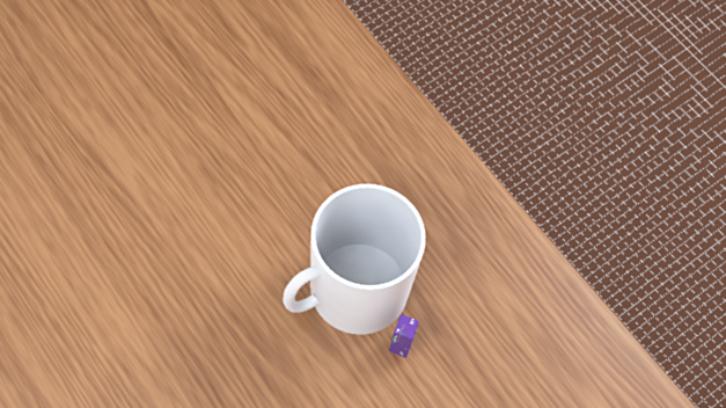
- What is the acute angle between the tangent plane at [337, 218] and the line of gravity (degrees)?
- 1°
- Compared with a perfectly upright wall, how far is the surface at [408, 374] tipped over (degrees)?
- 90°
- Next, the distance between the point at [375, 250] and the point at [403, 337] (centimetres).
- 11.4 cm
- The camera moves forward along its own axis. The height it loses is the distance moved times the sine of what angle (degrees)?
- 64°
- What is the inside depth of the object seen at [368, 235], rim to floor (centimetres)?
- 11.8 cm
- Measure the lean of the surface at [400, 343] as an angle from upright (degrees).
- 0°
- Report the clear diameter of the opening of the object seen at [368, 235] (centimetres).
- 9.1 cm
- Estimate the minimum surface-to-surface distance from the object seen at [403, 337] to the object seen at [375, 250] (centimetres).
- 0.8 cm
